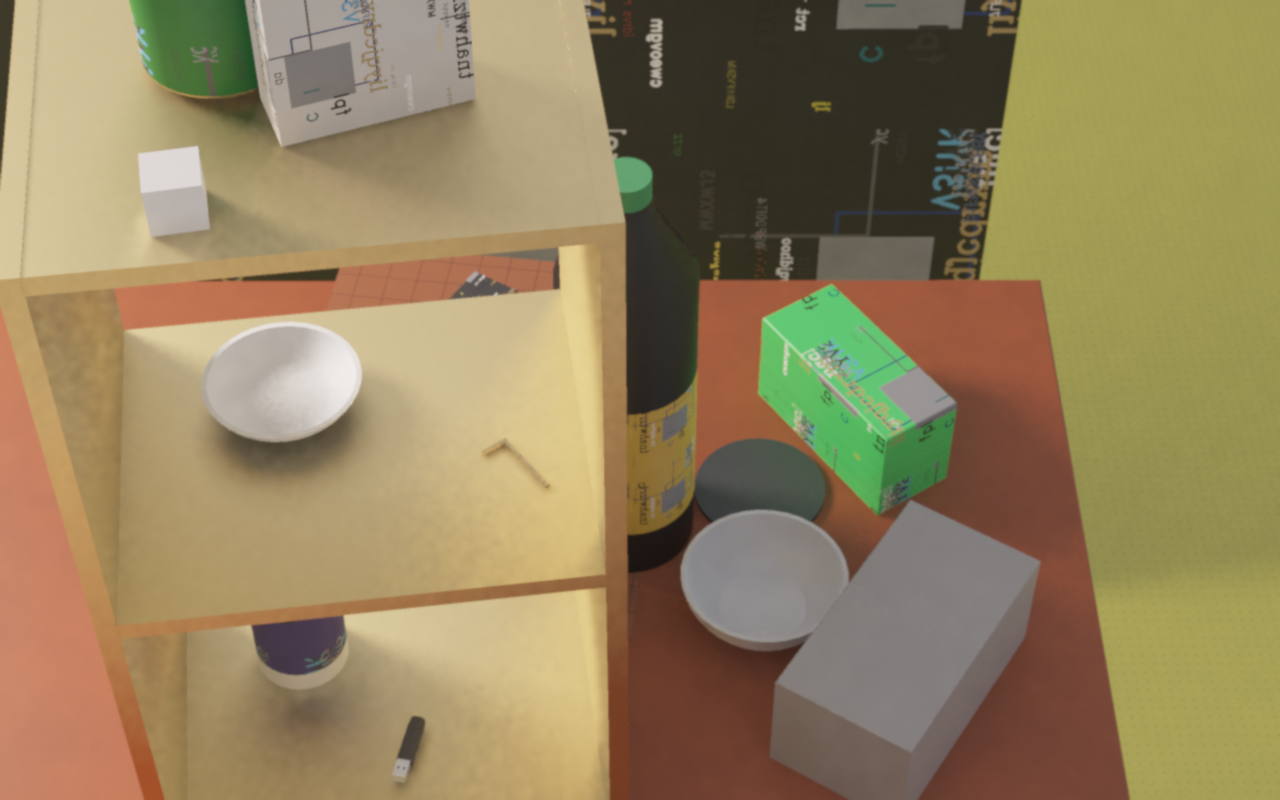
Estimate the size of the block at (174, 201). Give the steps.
Real size ≈ 3.6 cm
Edge pixels: (168, 150), (178, 232)
Size in the image = √((178 - 168)² + (232 - 150)²) = 83 px
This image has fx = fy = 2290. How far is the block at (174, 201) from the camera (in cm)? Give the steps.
Distance = focal length · real size / size in the image = 2290 · 3.6 / 83 = 99.3 cm
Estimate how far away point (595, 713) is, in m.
1.394
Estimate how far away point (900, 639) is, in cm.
137.4
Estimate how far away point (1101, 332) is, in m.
2.697
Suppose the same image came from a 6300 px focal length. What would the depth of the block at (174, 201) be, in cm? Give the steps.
Distance = focal length · real size / size in the image = 6300 · 3.6 / 83 = 273.3 cm
